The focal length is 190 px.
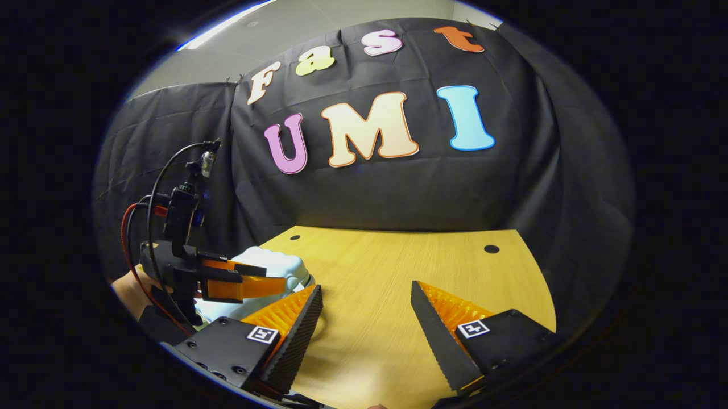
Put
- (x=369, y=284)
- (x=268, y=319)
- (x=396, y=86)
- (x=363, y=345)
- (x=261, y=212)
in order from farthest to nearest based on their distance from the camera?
(x=261, y=212), (x=396, y=86), (x=369, y=284), (x=363, y=345), (x=268, y=319)

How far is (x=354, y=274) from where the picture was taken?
0.56 m

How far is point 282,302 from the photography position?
106 millimetres

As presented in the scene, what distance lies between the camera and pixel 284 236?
86.8cm

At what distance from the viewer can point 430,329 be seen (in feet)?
0.29

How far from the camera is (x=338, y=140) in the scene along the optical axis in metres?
0.72

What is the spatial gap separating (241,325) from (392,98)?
810 millimetres

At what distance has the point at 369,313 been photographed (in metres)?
0.39

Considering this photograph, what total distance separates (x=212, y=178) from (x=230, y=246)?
1.768ft

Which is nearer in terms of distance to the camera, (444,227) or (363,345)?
(363,345)

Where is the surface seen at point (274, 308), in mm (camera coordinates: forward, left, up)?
(96, 61, -77)

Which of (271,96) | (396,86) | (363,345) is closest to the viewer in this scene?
(363,345)

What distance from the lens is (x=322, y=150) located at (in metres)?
0.76

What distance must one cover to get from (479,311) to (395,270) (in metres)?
0.47

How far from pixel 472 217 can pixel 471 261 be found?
0.24 metres

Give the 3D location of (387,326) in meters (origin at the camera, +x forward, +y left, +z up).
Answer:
(0.339, -0.052, -0.306)

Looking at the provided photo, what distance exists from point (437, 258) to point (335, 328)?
1.305 feet

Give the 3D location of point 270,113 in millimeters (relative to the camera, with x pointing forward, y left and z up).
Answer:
(778, 521, 598)

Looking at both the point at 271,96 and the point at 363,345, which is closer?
the point at 363,345

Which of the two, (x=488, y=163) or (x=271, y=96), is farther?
(x=271, y=96)

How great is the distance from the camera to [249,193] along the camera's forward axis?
39.70 inches

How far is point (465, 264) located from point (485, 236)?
220 millimetres

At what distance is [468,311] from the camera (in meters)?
0.09
